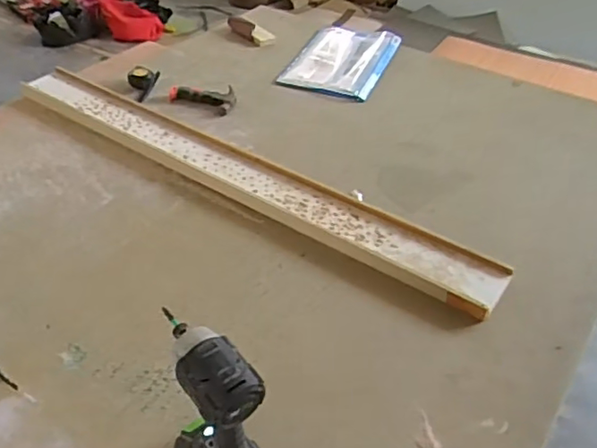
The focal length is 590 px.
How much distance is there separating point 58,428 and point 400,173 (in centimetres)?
76.6

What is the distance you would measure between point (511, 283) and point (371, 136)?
0.46 metres

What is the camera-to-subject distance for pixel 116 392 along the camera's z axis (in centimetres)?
80.8

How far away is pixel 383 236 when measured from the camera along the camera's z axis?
3.368 ft

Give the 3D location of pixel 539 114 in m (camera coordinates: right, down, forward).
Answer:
(0.543, -0.247, 1.338)

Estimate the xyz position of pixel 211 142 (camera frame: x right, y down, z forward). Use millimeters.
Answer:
(-179, -167, 1225)

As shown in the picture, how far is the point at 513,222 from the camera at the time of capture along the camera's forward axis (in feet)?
3.64

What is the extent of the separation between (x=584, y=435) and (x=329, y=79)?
111.8 centimetres

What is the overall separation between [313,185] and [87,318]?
18.63 inches

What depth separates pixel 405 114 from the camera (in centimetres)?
133.3

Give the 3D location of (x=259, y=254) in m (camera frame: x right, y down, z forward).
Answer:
(-0.068, 0.052, 1.021)

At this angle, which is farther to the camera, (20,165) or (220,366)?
(20,165)

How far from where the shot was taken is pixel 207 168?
1167 mm

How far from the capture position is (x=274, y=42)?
5.177 ft

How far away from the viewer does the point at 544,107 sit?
1.37 m

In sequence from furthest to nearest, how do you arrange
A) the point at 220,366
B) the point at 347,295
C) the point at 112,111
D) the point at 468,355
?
the point at 112,111, the point at 347,295, the point at 468,355, the point at 220,366

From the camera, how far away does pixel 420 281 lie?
95.3 centimetres

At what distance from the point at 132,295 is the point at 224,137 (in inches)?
17.44

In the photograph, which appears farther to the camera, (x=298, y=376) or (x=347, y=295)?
(x=347, y=295)

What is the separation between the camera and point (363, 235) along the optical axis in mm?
1032

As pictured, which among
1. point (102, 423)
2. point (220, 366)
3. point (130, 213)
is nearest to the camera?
point (220, 366)

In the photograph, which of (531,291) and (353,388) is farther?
(531,291)

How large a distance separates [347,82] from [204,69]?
35.0 cm
